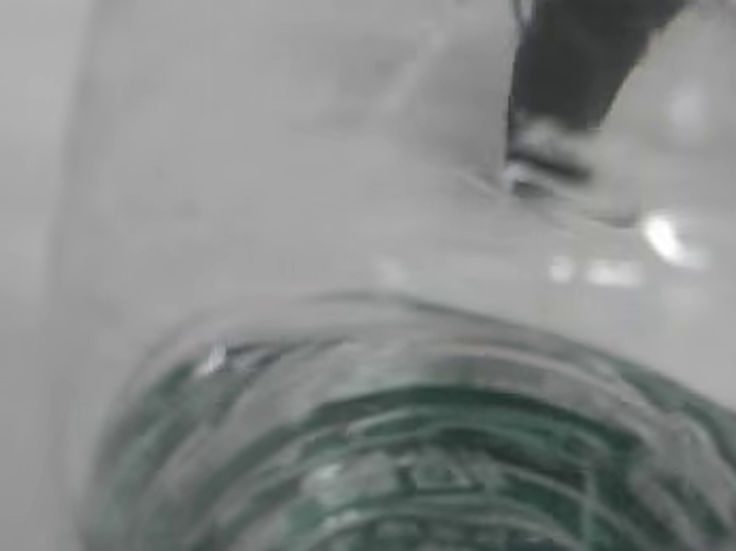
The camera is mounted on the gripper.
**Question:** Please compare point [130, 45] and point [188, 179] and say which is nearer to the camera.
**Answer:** Should be point [188, 179].

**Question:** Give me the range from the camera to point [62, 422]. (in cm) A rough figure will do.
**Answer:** Estimated at 24 cm.

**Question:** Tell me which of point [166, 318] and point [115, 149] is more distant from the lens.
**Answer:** My answer is point [115, 149].

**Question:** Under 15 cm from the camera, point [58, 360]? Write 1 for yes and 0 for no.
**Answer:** 0

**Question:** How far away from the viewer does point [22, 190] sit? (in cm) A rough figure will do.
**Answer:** Maybe 34 cm.

